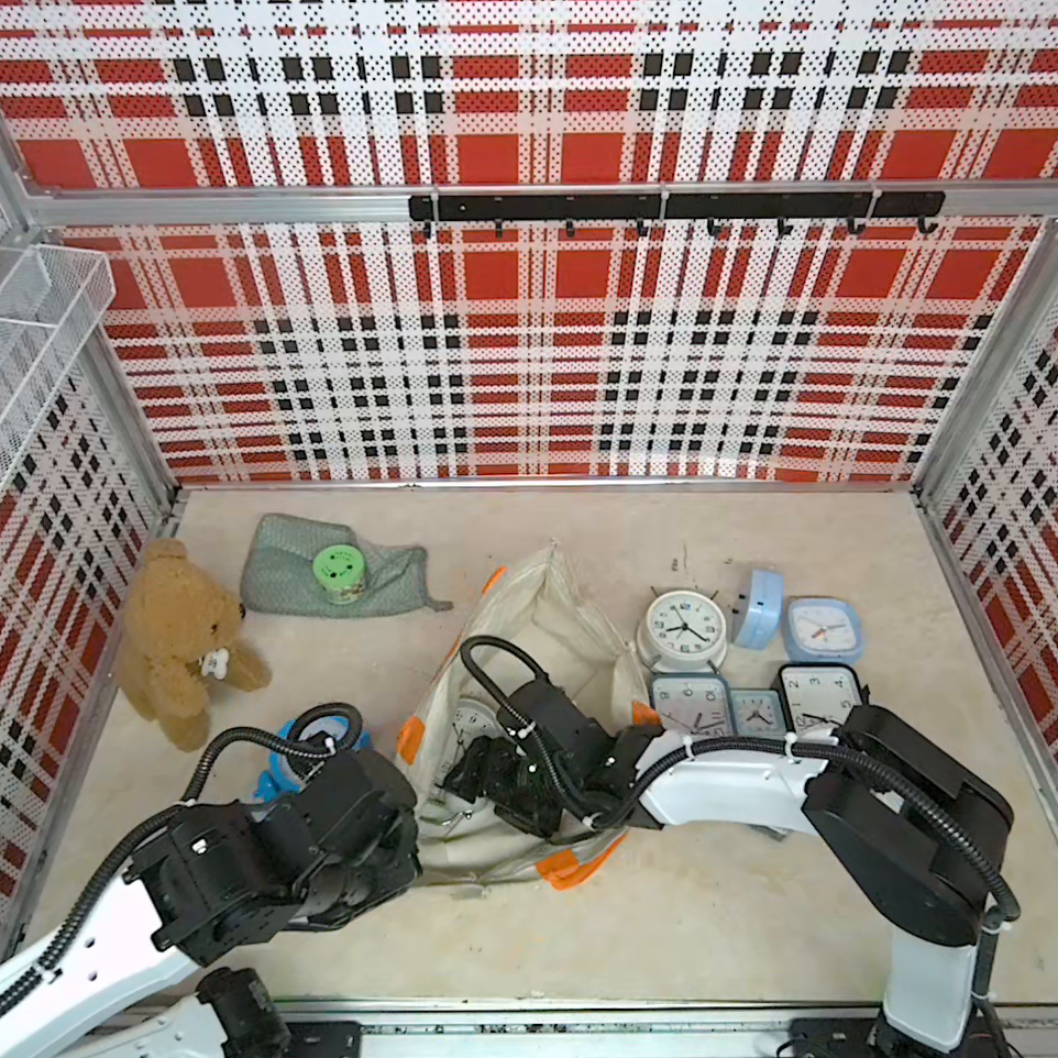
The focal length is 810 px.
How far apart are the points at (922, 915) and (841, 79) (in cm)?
79.1
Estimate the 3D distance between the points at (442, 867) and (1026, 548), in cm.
83.7
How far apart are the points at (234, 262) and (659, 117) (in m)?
0.52
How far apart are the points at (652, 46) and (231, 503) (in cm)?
83.8
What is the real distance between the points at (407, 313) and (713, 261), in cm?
39.3
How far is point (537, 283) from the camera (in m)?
1.02
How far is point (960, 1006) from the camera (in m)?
0.59
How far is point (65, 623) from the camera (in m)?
1.02
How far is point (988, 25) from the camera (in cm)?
79.4
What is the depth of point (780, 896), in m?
0.85
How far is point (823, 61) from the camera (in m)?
0.82
